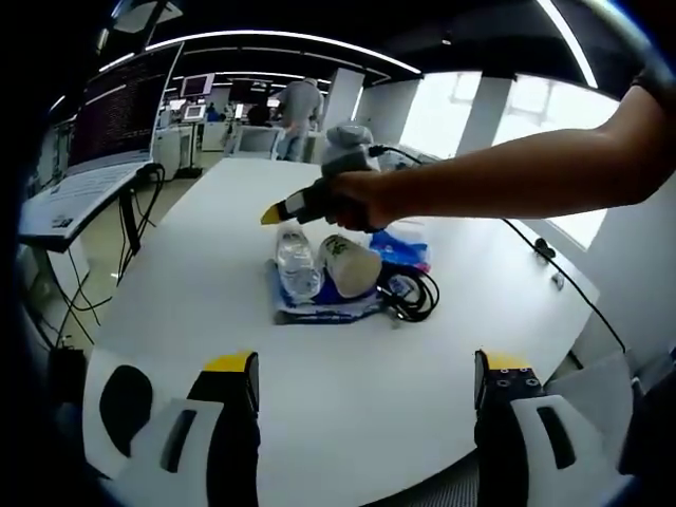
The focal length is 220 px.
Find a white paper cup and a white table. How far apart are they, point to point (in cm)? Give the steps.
White paper cup: pixel (351, 263), depth ≈ 28.4 cm
White table: pixel (349, 370), depth ≈ 23.1 cm
Offset across the image ≈ 12.0 cm
Depth offset = 28.4 - 23.1 = 5.3 cm
Distance = √(offset across the image² + depth offset²) = √(12.0² + 5.3²) = 13.1 cm
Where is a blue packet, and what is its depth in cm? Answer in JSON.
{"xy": [402, 247], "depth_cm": 45.0}
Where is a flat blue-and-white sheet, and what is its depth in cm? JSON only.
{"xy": [318, 307], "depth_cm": 28.6}
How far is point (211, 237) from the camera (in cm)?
35.6
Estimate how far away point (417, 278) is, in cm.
38.7
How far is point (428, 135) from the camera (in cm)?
346.8
